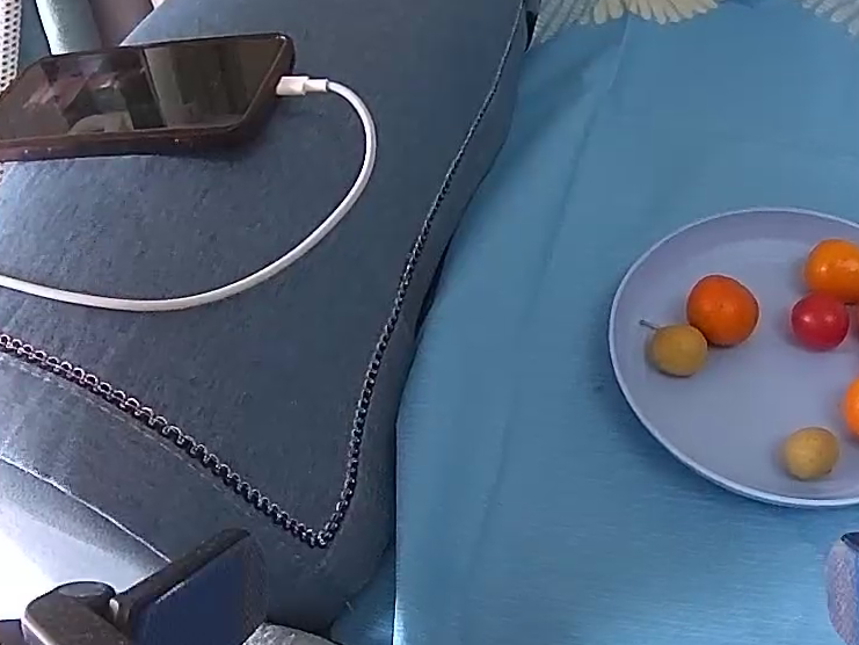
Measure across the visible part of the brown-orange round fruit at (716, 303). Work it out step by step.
Actual size ≈ 3.7 cm
Edge pixels: (696, 284), (749, 335)
Apparent size = √((749 - 696)² + (335 - 284)²) = 74 px
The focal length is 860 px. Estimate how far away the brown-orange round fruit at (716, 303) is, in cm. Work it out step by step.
Depth = focal length · actual size / apparent size = 860 · 3.7 / 74 = 43.0 cm
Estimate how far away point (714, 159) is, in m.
0.546
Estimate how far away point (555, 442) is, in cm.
41.2
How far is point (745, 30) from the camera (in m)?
0.642
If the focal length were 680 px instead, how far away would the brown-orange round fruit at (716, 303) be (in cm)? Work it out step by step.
Depth = focal length · actual size / apparent size = 680 · 3.7 / 74 = 34.0 cm
